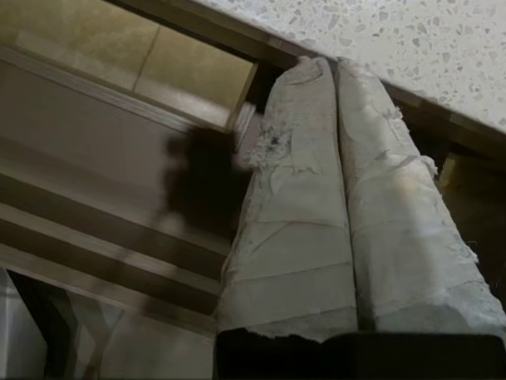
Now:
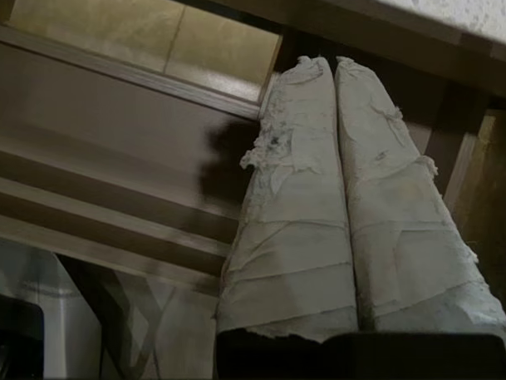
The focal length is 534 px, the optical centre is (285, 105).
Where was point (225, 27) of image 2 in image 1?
[200, 51]
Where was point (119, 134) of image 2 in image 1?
[83, 150]
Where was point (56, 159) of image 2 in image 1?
[15, 170]
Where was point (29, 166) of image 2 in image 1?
out of view
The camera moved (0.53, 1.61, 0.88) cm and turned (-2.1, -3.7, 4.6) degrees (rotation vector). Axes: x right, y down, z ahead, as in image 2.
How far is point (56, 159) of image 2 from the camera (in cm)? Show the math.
Same point in image 1: (15, 170)
Lens distortion: small
Without the rotation = (15, 170) rotated by (2.1, 3.7, -4.6) degrees = (63, 168)
Parallax in y = 168 - 159 = 9 px, too small to triangulate
Depth: about 77.7 cm
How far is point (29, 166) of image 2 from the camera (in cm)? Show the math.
Same point in image 1: out of view, so can't triangulate
Depth: about 75.3 cm
